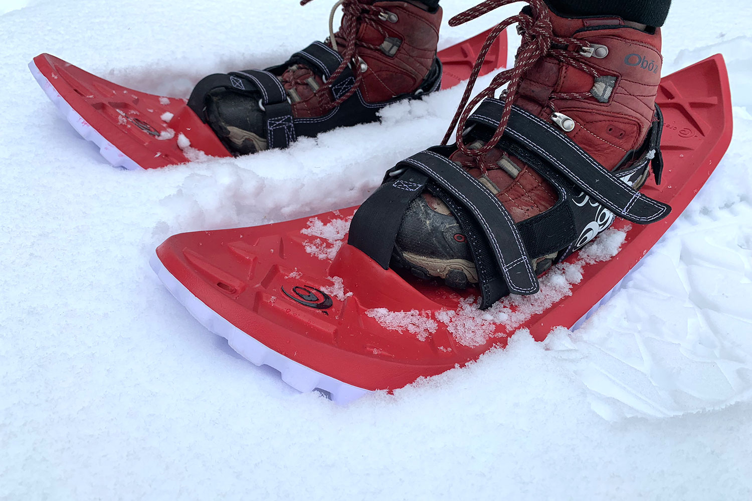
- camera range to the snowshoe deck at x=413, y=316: 61.8 cm
